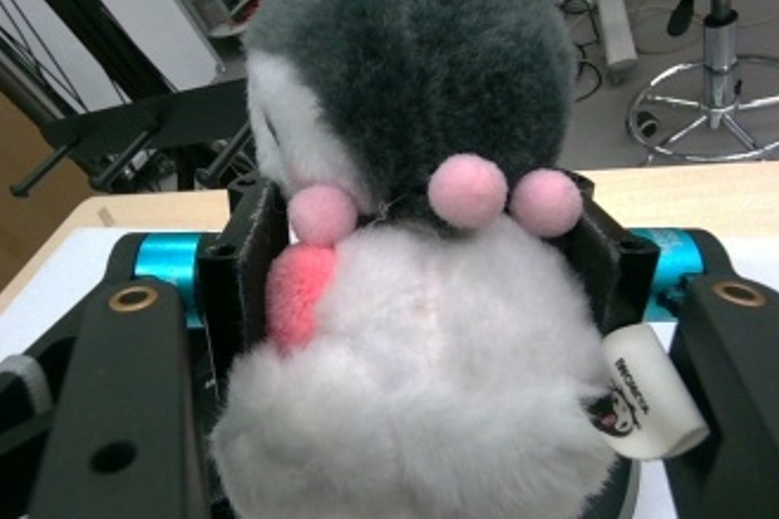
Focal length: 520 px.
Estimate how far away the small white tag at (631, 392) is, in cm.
7.2
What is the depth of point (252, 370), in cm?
8.0
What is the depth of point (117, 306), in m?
0.071
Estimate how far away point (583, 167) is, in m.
1.236
